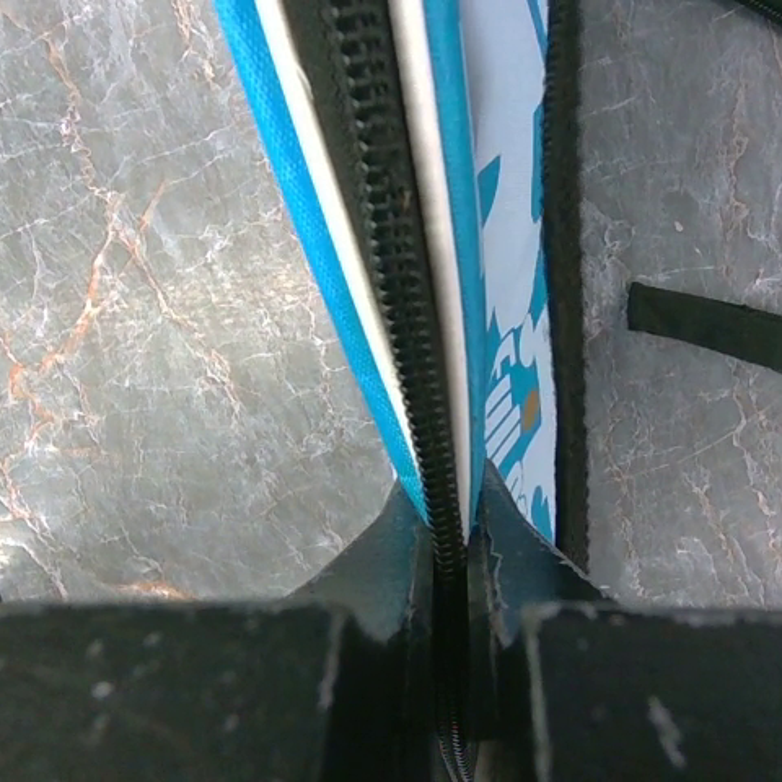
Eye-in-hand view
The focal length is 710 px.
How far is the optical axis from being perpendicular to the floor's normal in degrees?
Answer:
~69 degrees
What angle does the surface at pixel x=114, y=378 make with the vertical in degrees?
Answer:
~90 degrees
